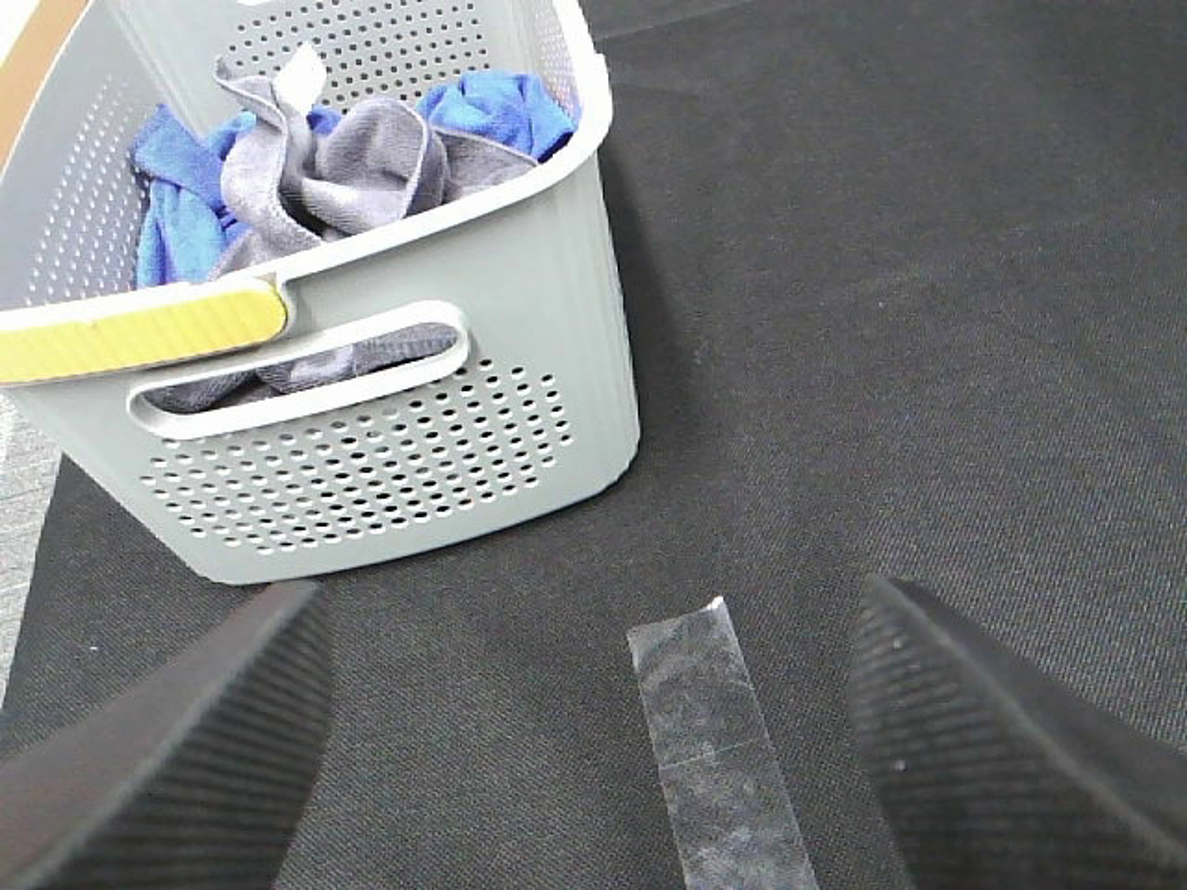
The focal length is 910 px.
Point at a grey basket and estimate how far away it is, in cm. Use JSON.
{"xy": [390, 447], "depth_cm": 36.5}
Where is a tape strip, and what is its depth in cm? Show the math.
Position in the image: (716, 740)
Edges: (658, 778), (771, 742)
Span in pixels = √((771 − 658)² + (778 − 742)²) = 119 px
Actual span ≈ 4.6 cm
Distance from the camera = focal length × actual span / span in pixels = 910 × 4.6 / 119 = 35.2 cm
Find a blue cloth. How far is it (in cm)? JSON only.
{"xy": [492, 110], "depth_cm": 51.2}
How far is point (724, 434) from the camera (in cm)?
45.0
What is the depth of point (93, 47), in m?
0.513
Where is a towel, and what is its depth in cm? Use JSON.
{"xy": [351, 167], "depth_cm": 48.6}
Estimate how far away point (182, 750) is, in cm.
8.0
